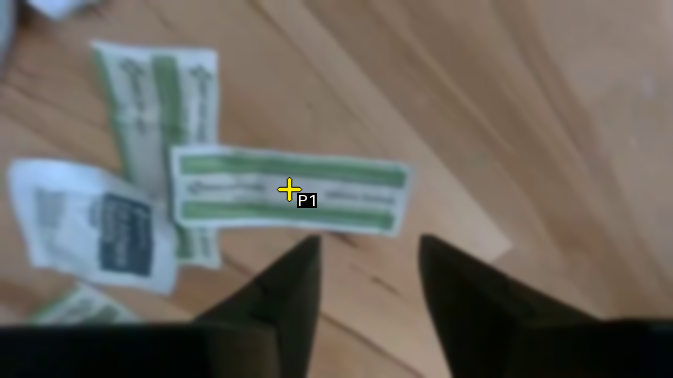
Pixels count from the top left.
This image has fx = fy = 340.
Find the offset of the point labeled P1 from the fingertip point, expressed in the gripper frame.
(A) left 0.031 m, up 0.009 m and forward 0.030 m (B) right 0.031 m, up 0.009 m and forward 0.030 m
(A)
